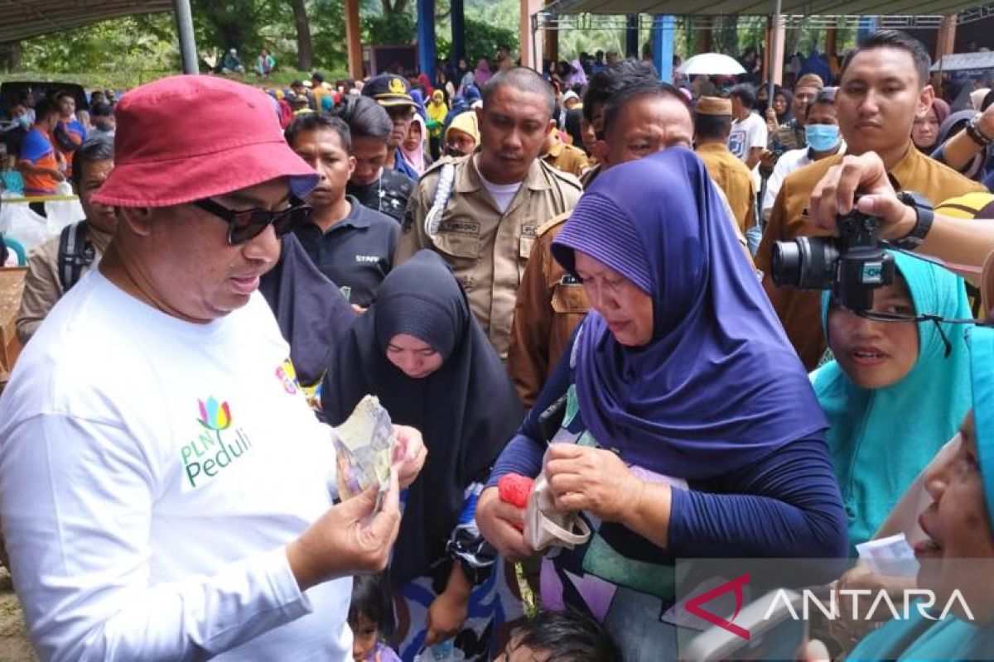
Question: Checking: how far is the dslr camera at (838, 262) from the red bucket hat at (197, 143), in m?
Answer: 0.841 meters

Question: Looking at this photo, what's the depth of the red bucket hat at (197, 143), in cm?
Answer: 124.6 centimeters

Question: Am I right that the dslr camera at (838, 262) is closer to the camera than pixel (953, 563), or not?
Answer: Nope

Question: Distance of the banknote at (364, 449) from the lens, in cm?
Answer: 134.7 centimeters

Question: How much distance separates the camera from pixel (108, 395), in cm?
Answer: 116.9 centimeters

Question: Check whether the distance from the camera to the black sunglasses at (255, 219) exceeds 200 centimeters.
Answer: Nope

